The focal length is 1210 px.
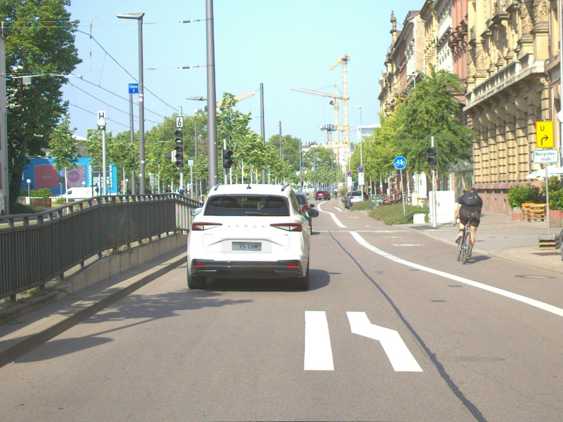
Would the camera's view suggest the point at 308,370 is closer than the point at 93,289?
Yes

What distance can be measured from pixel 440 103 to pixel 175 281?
38350 mm

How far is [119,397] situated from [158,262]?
13.7 meters

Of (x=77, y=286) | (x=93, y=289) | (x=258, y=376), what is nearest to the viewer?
(x=258, y=376)

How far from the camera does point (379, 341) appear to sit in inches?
480

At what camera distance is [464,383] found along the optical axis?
972 cm

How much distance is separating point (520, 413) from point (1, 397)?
12.2 feet

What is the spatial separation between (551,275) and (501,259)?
4.27 meters

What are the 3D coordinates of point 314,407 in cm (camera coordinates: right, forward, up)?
(23, 843, -136)

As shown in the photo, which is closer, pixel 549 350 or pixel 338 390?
pixel 338 390

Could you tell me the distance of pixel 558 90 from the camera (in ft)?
165

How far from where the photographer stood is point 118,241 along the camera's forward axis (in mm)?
19363

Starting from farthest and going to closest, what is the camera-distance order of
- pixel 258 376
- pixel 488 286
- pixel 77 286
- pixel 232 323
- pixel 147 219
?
1. pixel 147 219
2. pixel 488 286
3. pixel 77 286
4. pixel 232 323
5. pixel 258 376

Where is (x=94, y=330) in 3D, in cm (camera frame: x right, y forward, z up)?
(-201, 1295, -127)

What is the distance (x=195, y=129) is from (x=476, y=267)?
20902mm

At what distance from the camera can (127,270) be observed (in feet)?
63.2

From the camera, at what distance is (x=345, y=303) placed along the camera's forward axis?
53.3ft

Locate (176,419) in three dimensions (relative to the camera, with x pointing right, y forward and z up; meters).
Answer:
(-0.69, 7.98, -1.37)

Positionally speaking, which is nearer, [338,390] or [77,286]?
[338,390]

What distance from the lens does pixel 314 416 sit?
321 inches

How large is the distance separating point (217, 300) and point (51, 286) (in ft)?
8.56

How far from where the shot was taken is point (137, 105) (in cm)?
2461

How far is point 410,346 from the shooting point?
1189 cm
